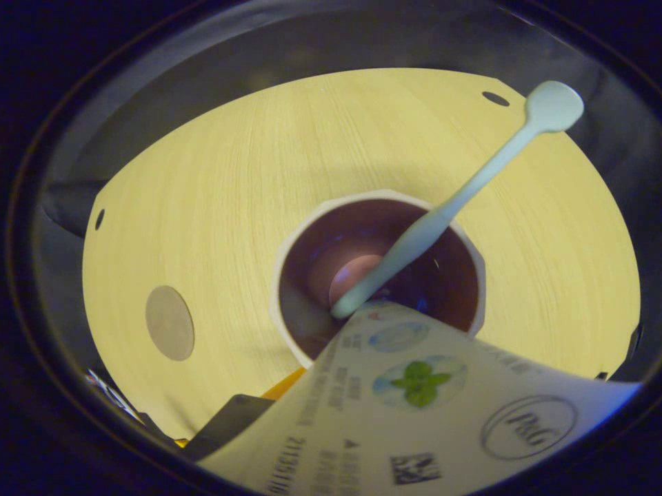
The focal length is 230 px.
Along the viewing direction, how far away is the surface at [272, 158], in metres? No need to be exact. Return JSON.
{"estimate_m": 0.22}

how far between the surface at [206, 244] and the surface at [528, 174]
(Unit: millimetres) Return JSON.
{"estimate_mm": 377}

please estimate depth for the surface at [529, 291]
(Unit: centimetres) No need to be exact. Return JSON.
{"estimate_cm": 14}

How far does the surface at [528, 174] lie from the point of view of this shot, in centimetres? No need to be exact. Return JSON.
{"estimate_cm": 17}

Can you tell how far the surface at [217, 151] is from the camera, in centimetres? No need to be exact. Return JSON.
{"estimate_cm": 24}

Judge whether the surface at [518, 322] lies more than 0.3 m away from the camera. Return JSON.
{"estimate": false}

